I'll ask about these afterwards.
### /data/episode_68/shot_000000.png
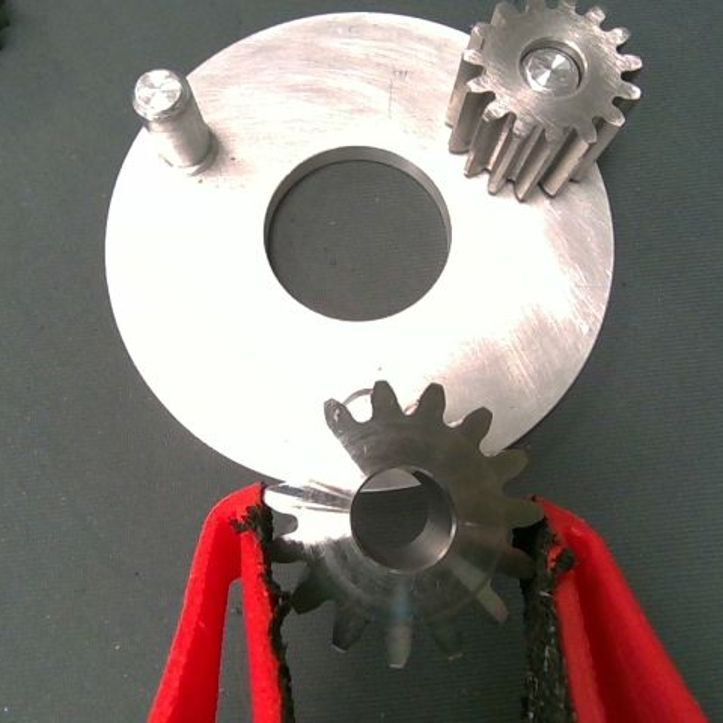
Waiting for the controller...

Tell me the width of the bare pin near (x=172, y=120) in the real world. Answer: About 13 millimeters.
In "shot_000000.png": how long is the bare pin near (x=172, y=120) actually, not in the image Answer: About 27 millimeters.
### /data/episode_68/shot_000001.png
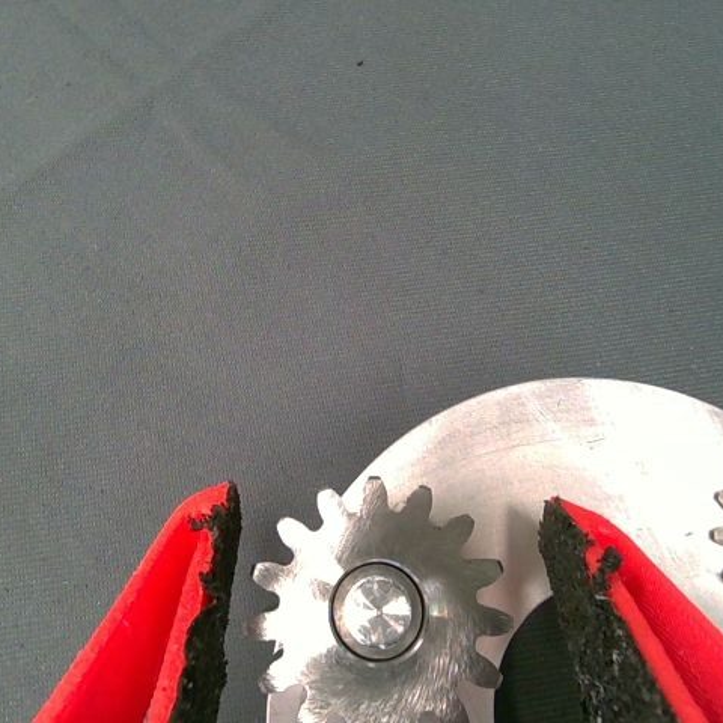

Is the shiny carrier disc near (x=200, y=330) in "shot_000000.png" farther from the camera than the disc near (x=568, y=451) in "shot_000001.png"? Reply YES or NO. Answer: YES.
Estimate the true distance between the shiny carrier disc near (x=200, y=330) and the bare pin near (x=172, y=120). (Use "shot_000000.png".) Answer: About 50 millimeters.
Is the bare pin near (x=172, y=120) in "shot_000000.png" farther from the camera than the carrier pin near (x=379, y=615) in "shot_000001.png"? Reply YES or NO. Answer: YES.
